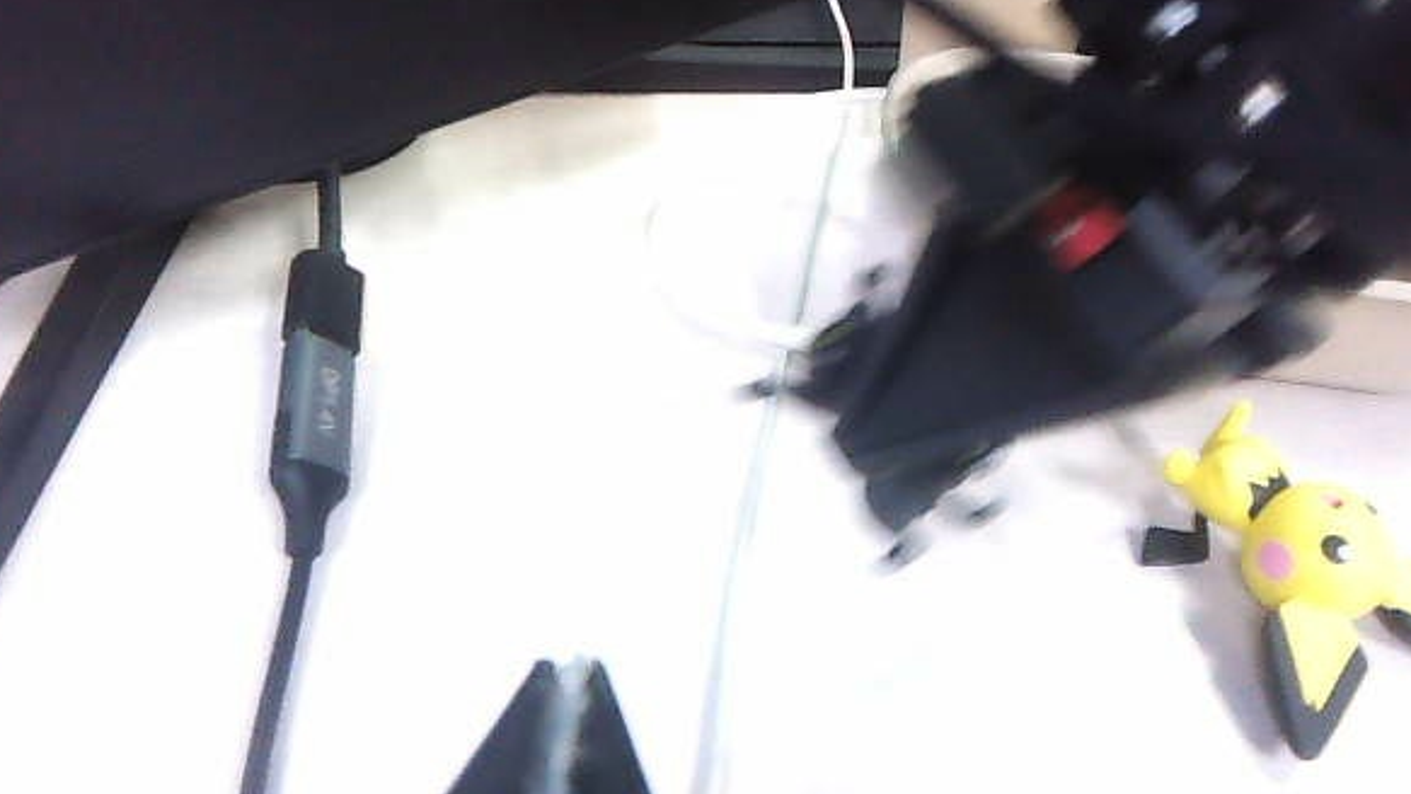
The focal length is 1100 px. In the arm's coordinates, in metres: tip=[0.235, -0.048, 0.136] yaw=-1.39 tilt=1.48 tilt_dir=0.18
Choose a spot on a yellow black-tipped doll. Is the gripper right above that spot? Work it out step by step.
Yellow black-tipped doll: at (1300, 560)
Spot straight below the gripper: below the picture
Gap right in the picture ≈ 0.144 m
Gap up in the picture ≈ 0.103 m
Picture right, in the arm's axes = (cos(yaw), sin(yaw)) = (cos(-1.39), sin(-1.39)) = (0.180, -0.984)
Picture up, in the arm's axes = (-sin(yaw), cos(yaw)) = (0.984, 0.180)
Move = gap right × picture right + gap up × picture up = 0.144 × (0.180, -0.984) + 0.103 × (0.984, 0.180) = (0.127, -0.123) m
New position = tip + move = (0.235, -0.048) + (0.127, -0.123) = (0.362, -0.171) m
Length of the move = √(0.127² + (-0.123)²) = 0.177 m
Lined up (within 0.02 m)? 0.177 ≥ 0.02, so no
